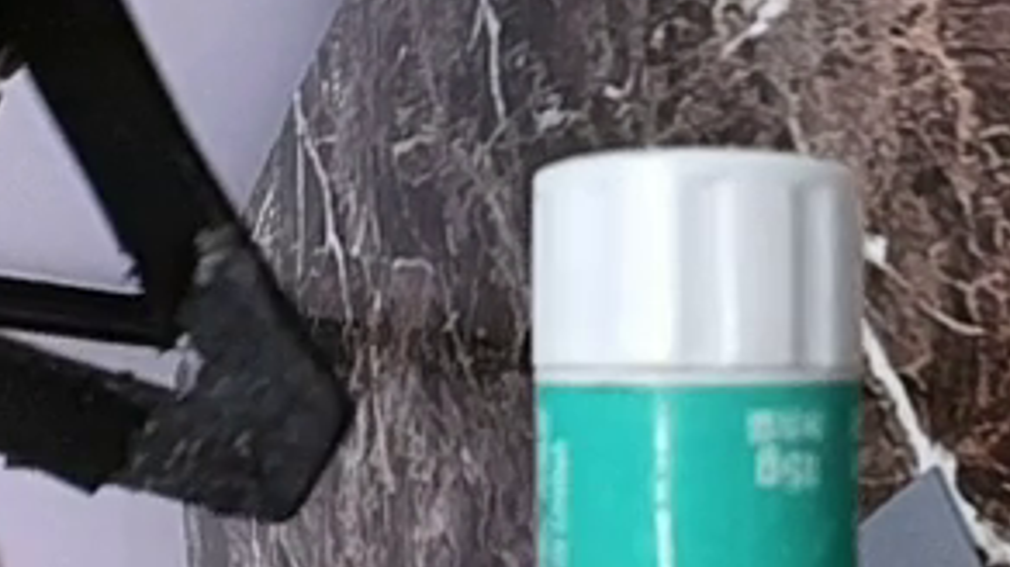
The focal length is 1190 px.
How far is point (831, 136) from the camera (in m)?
0.279
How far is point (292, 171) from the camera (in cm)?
63.1
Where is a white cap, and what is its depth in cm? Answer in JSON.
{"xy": [686, 261], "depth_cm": 7.3}
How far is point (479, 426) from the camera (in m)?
0.408
